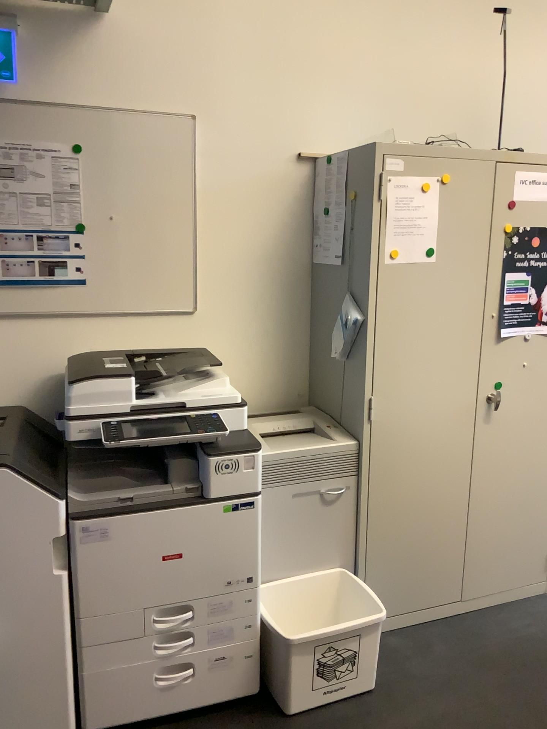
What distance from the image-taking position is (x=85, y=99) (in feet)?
7.13

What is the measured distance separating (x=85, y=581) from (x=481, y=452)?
1.60 m

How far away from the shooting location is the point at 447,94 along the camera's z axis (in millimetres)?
2701

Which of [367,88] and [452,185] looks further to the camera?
[367,88]

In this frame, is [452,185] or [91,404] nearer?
[91,404]

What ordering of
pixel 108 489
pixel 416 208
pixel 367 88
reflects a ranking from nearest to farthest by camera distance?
pixel 108 489 → pixel 416 208 → pixel 367 88

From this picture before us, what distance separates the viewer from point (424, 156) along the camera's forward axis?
214cm

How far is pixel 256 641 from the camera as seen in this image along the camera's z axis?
6.72 feet

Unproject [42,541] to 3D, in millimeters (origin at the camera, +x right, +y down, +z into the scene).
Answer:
(-658, 529, 1738)

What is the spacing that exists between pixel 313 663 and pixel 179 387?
1035 mm

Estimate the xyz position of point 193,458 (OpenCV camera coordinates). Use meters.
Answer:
(-0.25, 0.32, 1.91)

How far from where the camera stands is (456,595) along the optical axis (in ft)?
8.48

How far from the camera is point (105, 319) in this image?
2.35 metres

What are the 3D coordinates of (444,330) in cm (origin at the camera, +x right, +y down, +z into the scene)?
(66, -10, 231)

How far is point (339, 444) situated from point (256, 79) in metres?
1.46

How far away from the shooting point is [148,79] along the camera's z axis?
2238mm

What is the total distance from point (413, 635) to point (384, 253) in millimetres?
1518

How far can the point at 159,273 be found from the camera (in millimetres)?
2387

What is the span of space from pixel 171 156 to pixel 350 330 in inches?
37.5

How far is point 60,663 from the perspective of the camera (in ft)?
6.00

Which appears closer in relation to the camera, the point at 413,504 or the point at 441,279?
the point at 441,279

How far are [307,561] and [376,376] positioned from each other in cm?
76

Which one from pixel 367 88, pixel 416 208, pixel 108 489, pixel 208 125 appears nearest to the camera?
pixel 108 489
